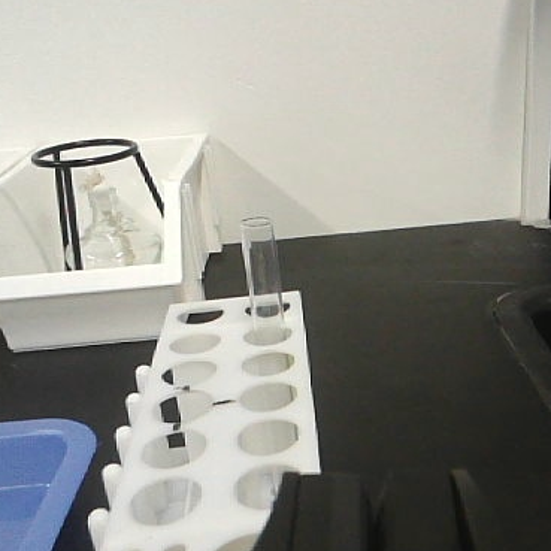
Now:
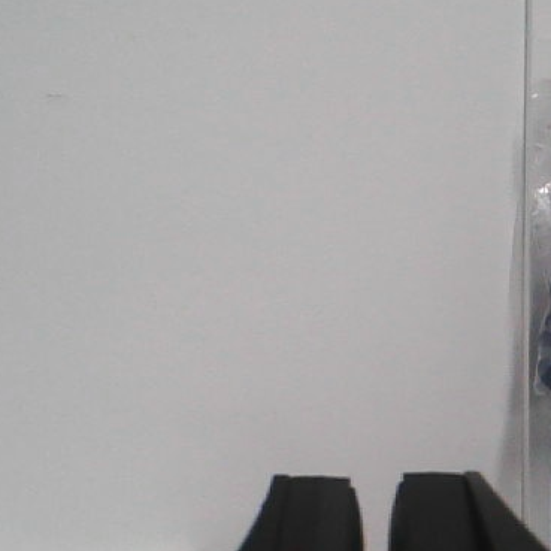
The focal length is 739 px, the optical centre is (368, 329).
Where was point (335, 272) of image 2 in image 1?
out of view
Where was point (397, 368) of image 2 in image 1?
out of view
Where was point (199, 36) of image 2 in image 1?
out of view
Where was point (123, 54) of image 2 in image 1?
out of view
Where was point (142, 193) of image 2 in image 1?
out of view
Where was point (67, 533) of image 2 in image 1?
[79, 110]
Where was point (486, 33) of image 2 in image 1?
out of view
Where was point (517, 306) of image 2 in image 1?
out of view
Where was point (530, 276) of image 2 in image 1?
out of view
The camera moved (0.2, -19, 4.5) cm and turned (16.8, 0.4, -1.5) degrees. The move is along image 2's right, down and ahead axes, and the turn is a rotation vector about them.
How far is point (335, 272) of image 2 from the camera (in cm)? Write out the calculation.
In image 1: out of view, so can't triangulate
Depth ≈ 66.4 cm
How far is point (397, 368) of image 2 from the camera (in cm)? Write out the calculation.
In image 1: out of view, so can't triangulate
Depth ≈ 68.3 cm
